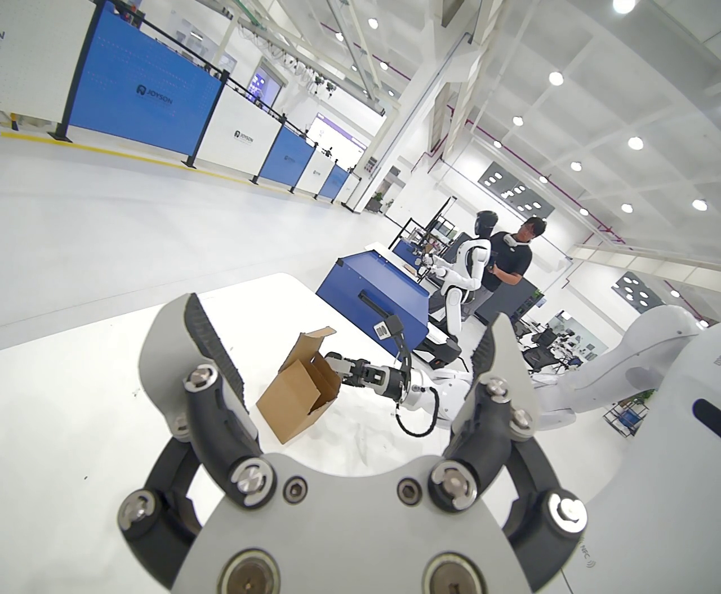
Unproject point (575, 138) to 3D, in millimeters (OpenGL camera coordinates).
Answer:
(3887, 2864, -4364)

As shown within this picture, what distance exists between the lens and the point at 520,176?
625.3 centimetres

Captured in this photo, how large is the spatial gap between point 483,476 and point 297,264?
2.926 m

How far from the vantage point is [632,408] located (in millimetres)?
5265

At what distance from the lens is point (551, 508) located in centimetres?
6.3

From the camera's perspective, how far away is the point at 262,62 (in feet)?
14.793

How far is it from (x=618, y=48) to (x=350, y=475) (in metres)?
4.795

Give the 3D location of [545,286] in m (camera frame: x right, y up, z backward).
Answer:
(4.687, 0.432, -6.335)

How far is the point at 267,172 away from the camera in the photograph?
458.8 centimetres

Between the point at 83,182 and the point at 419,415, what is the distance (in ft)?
8.635

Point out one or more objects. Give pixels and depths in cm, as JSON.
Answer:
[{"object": "carton", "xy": [293, 396], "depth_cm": 40.8}]

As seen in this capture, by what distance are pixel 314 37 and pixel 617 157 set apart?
6.199 meters

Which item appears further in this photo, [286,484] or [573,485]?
[573,485]

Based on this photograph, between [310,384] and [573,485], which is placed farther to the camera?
[573,485]

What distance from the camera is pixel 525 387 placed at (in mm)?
88

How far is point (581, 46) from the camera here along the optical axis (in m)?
2.857

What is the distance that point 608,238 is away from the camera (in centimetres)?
596.3

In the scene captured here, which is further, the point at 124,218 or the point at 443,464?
the point at 124,218
